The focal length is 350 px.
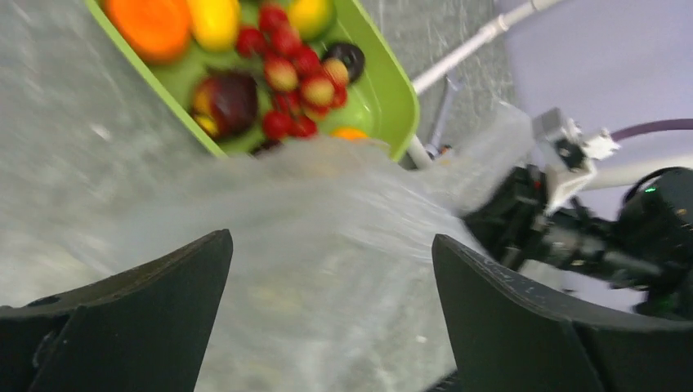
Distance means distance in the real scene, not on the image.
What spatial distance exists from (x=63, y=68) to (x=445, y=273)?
1.370ft

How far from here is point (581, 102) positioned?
71.8 cm

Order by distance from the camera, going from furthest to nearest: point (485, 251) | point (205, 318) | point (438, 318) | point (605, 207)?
point (605, 207), point (438, 318), point (485, 251), point (205, 318)

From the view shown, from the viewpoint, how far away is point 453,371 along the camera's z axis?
0.571 metres

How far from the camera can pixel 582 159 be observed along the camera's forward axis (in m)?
0.267

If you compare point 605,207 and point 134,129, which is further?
point 605,207

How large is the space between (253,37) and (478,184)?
30.4 centimetres

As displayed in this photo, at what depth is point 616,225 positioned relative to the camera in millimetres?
299

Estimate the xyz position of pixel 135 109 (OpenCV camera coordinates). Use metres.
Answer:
(-0.227, -0.096, 0.377)

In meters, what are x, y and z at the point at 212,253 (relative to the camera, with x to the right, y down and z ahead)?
(-0.048, 0.020, 0.128)

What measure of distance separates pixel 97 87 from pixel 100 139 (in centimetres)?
5.5

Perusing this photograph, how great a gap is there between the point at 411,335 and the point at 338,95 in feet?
1.200

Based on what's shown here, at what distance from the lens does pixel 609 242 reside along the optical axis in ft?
0.975

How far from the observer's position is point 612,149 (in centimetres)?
26.9

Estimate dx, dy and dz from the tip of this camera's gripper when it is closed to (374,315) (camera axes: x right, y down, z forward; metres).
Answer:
(0.048, 0.151, 0.355)

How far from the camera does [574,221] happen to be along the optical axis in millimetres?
304

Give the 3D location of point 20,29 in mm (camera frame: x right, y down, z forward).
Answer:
(-311, -161, 334)

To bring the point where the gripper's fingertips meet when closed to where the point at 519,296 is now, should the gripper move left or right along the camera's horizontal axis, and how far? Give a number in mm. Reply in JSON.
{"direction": "right", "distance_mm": 46}

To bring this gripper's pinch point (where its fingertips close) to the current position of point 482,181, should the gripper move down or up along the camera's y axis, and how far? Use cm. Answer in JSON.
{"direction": "up", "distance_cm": 3.3}

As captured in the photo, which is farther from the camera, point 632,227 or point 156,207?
point 156,207

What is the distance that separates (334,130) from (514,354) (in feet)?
1.480

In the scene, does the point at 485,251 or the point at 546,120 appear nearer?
the point at 546,120

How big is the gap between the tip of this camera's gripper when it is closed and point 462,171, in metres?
0.219

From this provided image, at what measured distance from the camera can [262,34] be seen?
0.417 m

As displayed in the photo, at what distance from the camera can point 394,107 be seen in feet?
1.691

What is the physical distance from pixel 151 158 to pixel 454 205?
321mm

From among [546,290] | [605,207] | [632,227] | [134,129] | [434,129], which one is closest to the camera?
[546,290]
